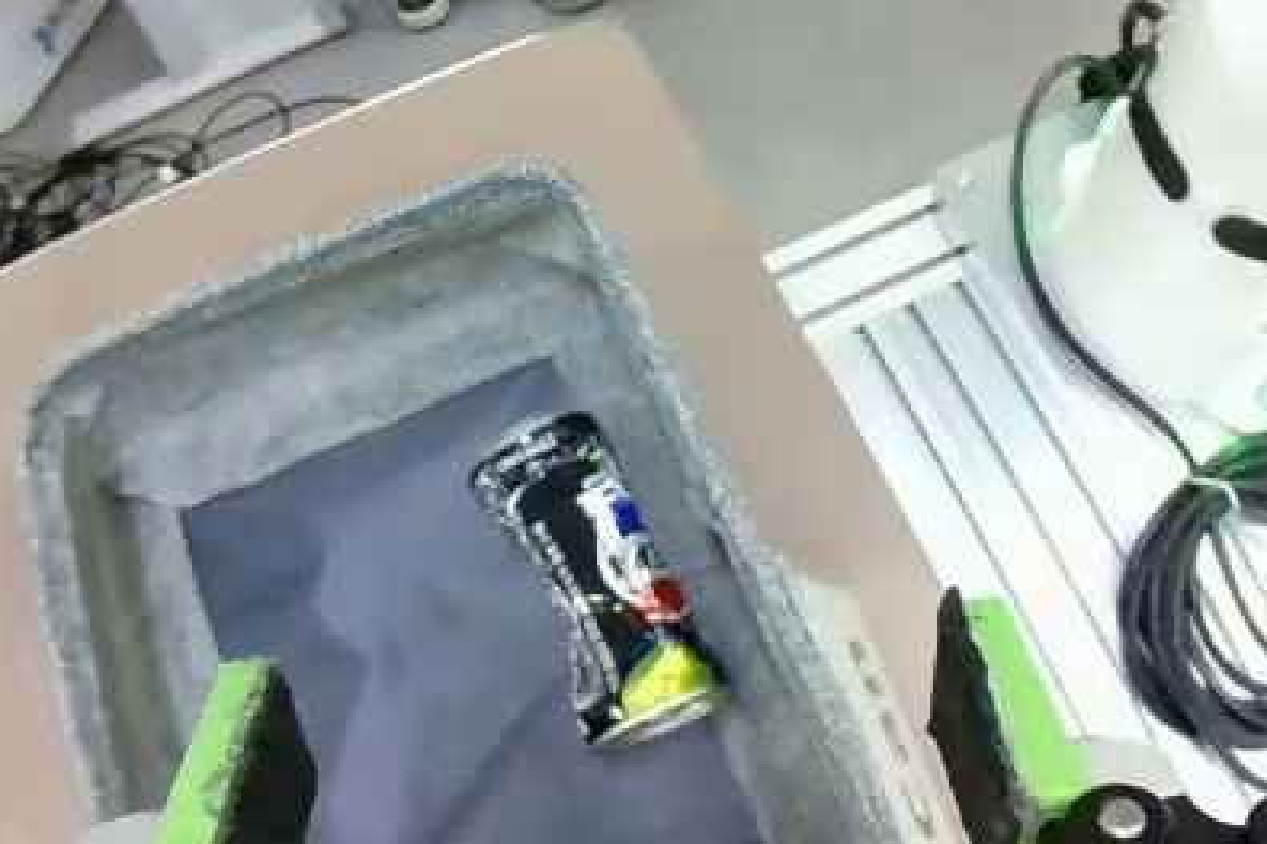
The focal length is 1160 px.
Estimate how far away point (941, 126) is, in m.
1.496
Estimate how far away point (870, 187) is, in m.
1.470
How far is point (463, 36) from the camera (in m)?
1.687
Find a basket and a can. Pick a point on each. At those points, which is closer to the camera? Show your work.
Basket: at (328, 287), depth ~ 42.0 cm
Can: at (598, 579), depth ~ 37.3 cm
Comparison: 37.3 < 42.0
Answer: can
